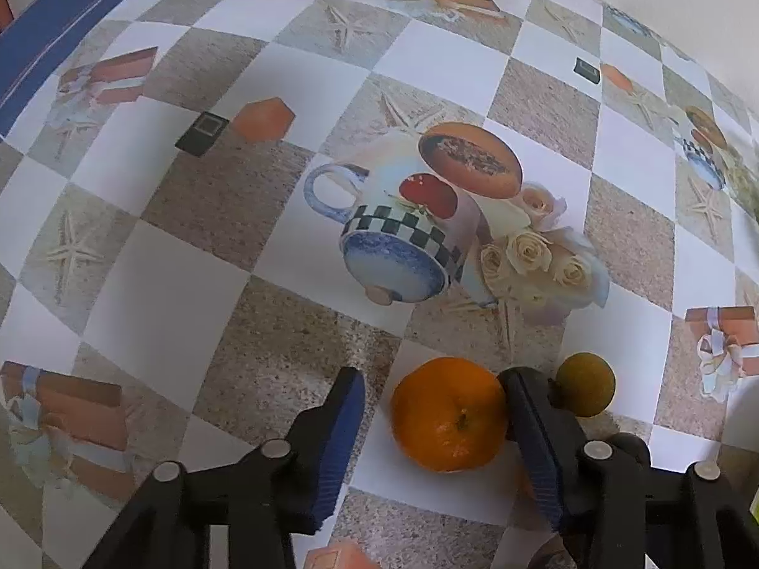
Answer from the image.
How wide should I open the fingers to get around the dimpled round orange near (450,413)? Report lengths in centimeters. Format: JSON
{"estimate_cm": 3.7}
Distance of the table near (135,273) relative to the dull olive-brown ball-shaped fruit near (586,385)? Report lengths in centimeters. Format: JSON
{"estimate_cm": 19.2}
